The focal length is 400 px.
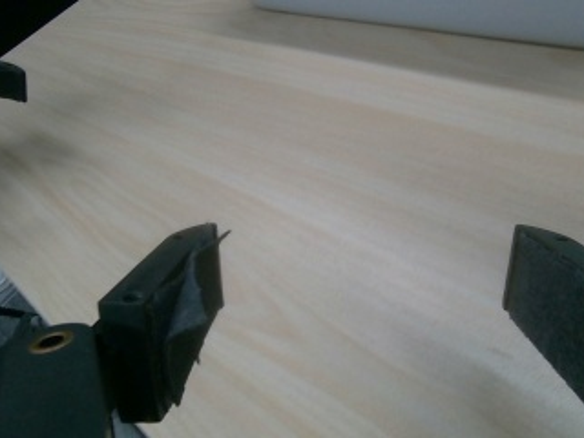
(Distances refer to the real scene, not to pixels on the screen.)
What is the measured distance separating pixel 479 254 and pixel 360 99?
0.118 m

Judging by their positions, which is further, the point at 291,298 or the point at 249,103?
the point at 249,103

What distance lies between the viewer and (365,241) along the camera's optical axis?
6.98 inches

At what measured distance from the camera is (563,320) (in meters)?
0.074

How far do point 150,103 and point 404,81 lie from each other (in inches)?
7.40

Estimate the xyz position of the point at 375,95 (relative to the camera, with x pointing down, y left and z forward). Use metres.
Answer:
(-0.072, -0.048, 0.227)

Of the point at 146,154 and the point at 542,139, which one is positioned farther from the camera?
the point at 146,154

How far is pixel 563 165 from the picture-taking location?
16.3 centimetres

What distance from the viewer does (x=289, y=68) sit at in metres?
0.270

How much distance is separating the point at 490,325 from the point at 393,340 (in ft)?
0.118

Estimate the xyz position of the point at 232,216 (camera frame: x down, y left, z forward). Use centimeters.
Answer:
(-0.1, 3.1, 21.4)

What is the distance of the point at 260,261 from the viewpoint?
0.628 ft

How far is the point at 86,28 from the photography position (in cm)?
43.3

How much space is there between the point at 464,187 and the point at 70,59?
1.296ft

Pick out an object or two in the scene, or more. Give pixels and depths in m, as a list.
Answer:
- box [488, 19]: 0.213 m

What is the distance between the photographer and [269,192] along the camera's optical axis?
0.702 ft

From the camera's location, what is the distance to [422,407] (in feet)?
0.440
